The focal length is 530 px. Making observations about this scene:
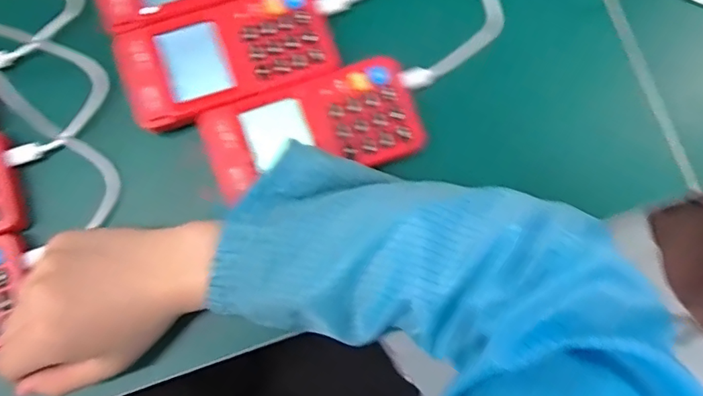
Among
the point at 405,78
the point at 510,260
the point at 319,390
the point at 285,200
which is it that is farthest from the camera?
the point at 319,390

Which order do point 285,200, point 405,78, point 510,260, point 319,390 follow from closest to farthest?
point 510,260, point 285,200, point 405,78, point 319,390

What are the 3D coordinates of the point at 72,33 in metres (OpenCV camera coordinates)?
(-0.194, -0.114, 0.361)

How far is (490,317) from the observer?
0.861 ft

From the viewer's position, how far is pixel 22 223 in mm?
337

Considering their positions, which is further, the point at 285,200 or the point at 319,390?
the point at 319,390

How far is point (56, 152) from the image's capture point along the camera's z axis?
0.352 m

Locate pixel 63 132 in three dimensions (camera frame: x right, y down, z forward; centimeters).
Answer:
(-19.2, -4.4, 34.8)

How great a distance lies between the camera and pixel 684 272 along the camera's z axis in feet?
2.313

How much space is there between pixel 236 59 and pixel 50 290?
0.585ft

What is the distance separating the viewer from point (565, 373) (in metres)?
0.230

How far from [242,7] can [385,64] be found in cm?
10.5

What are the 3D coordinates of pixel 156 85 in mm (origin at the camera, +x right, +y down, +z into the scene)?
(-128, -74, 343)

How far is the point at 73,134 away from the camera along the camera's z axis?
1.148 ft

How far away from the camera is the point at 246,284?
303 millimetres

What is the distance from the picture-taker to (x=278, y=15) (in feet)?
1.169

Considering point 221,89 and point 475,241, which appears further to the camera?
point 221,89

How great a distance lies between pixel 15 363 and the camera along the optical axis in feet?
0.942

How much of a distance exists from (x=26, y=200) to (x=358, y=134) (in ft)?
0.730

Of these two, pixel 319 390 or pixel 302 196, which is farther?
pixel 319 390

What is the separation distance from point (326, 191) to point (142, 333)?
137 millimetres

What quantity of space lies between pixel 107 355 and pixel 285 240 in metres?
0.122

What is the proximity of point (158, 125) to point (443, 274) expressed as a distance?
0.203 meters
